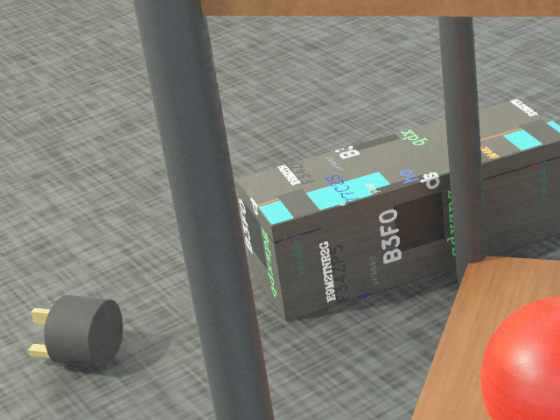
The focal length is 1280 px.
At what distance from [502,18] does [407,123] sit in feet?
0.701

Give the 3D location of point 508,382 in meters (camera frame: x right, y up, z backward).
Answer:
(0.103, -0.078, -0.574)

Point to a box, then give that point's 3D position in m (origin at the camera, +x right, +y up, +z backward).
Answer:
(400, 208), at (0.072, 0.001, -0.758)

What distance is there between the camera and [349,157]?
793 millimetres

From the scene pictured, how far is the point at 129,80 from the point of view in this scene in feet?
3.676

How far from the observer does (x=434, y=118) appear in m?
0.978

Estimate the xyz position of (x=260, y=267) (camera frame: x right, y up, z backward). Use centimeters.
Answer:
(-1.2, -3.6, -79.2)

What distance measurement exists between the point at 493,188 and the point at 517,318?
19.6cm

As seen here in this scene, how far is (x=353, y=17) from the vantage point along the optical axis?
1.181 metres

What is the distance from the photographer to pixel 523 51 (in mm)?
1066

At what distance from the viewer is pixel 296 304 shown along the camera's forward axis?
763mm

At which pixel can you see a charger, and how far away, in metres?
(80, 331), 0.730 metres

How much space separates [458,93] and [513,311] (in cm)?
12.6

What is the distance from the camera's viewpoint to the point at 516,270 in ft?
2.458

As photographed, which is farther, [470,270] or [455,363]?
[470,270]

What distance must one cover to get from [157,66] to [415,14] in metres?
0.073

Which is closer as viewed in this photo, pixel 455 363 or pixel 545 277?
pixel 455 363

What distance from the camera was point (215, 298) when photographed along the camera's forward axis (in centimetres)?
38.8
